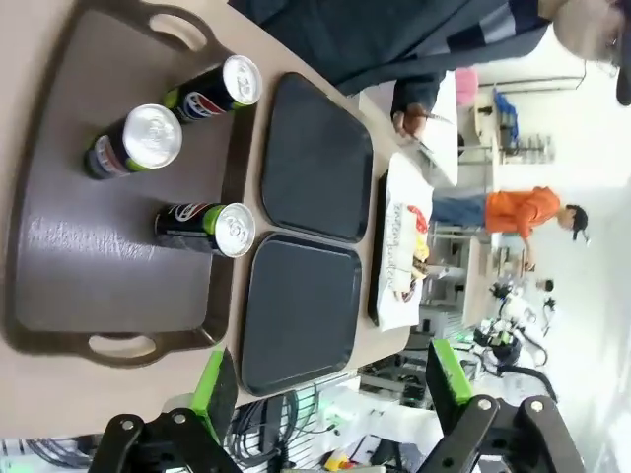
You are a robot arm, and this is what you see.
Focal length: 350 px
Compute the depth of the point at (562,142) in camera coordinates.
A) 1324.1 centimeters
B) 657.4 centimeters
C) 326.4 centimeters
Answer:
C
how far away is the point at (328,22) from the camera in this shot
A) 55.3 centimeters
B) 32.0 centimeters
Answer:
A
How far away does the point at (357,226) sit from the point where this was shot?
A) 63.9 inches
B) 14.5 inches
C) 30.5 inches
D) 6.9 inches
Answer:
C
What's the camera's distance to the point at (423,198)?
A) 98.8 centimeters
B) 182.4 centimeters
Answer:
A
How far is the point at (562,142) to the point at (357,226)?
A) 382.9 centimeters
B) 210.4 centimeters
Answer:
A
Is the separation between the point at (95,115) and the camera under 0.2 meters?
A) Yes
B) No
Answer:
B
